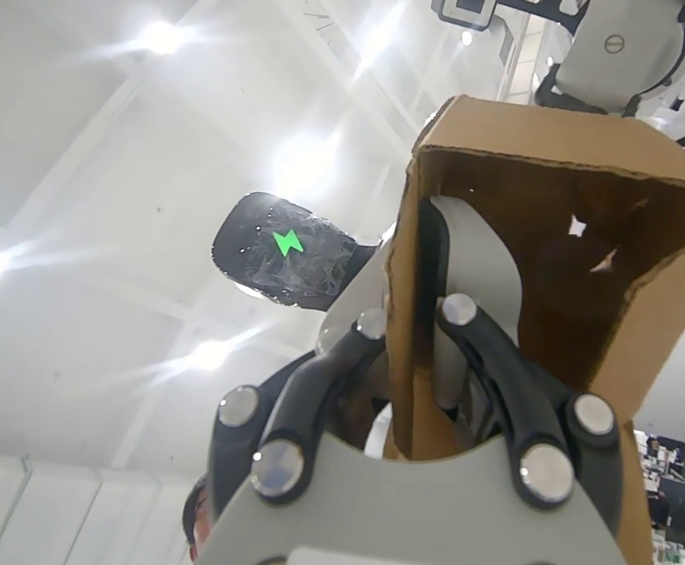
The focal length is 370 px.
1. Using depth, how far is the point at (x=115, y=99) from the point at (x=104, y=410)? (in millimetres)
Approx. 2815 millimetres
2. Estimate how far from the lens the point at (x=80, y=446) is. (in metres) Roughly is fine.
Approx. 3.85 metres
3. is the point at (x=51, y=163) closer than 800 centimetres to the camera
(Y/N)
Y
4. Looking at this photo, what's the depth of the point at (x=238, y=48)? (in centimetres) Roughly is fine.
Approx. 338 centimetres
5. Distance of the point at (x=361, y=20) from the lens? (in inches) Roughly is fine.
Approx. 152 inches
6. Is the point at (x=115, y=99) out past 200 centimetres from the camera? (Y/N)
Y
